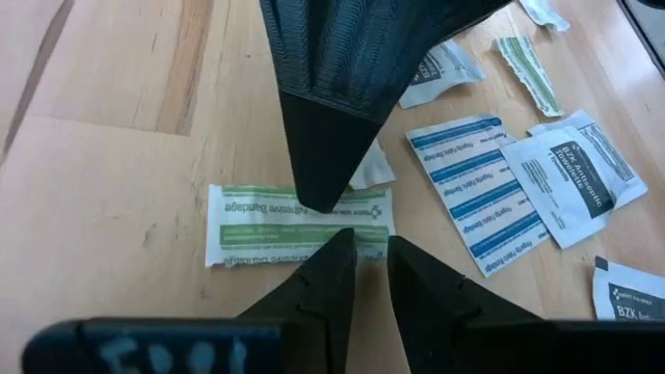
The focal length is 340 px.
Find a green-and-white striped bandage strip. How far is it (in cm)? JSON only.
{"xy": [261, 222], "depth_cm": 10.3}
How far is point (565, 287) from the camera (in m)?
0.132
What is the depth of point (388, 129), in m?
0.137
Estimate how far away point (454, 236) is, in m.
0.125
